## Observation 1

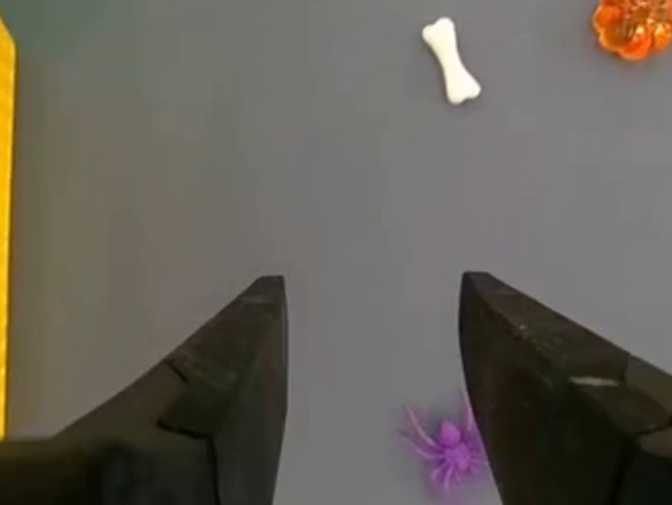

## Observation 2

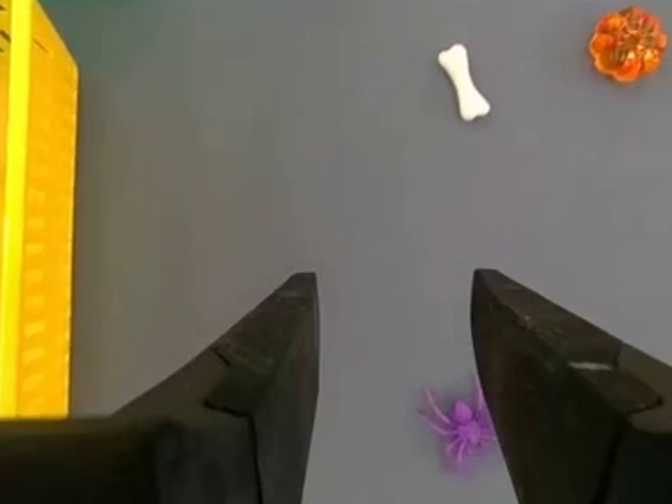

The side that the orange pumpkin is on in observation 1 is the right.
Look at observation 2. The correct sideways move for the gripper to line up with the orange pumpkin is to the right.
